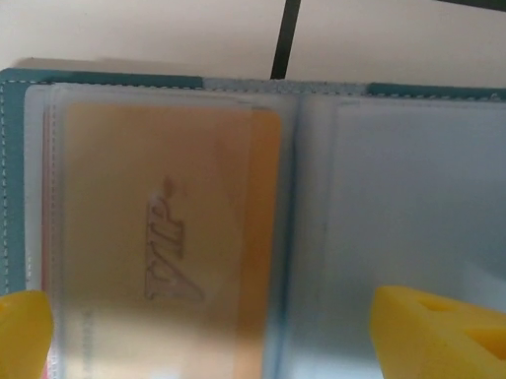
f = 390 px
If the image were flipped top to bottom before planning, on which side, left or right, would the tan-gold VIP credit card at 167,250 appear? left
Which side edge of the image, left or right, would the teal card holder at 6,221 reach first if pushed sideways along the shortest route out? left
